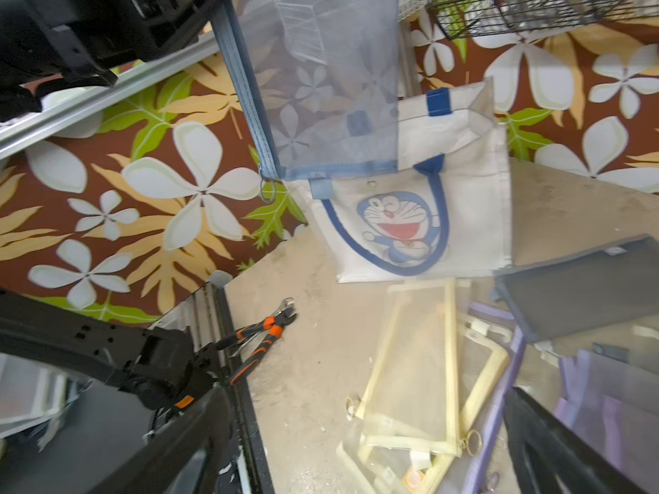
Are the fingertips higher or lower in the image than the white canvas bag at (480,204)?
Lower.
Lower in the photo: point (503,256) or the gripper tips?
The gripper tips.
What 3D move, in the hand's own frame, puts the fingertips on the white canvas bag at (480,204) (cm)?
Right: 15.4 centimeters / down: 3.3 centimeters / forward: 29.7 centimeters.
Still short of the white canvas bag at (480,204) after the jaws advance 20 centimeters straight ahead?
Yes.
